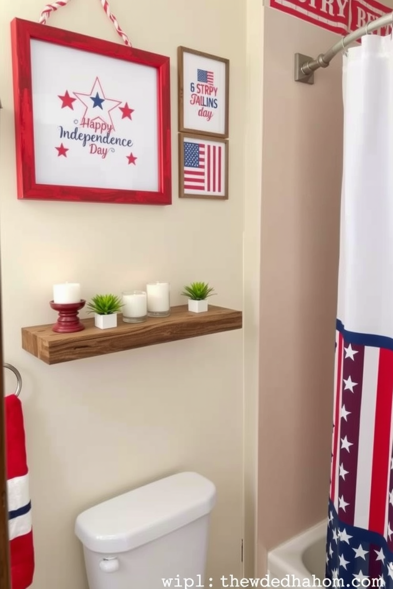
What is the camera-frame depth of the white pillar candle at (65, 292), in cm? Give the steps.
Edge pixels: (52, 294), (80, 294)
Actual size parallel to the image plane ≈ 6.4 cm
Size in pixels = 80 − 52 = 28 px
Focal length ≈ 470 px
Depth = focal length × actual size ÷ size in pixels = 470 × 6.4 ÷ 28 = 107.4 cm
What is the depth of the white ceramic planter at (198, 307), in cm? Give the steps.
Edge pixels: (187, 306), (208, 306)
Actual size parallel to the image plane ≈ 5.6 cm
Size in pixels = 208 − 187 = 21 px
Depth = focal length × actual size ÷ size in pixels = 470 × 5.6 ÷ 21 = 125.3 cm
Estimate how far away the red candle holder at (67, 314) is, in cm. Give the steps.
Edge pixels: (49, 304), (85, 304)
Actual size parallel to the image plane ≈ 8.1 cm
Size in pixels = 85 − 49 = 36 px
Depth = focal length × actual size ÷ size in pixels = 470 × 8.1 ÷ 36 = 105.8 cm
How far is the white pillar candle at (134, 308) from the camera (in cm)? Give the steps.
Edge pixels: (134, 290), (134, 323)
Actual size parallel to the image plane ≈ 8.1 cm
Size in pixels = 323 − 290 = 33 px
Depth = focal length × actual size ÷ size in pixels = 470 × 8.1 ÷ 33 = 115.4 cm
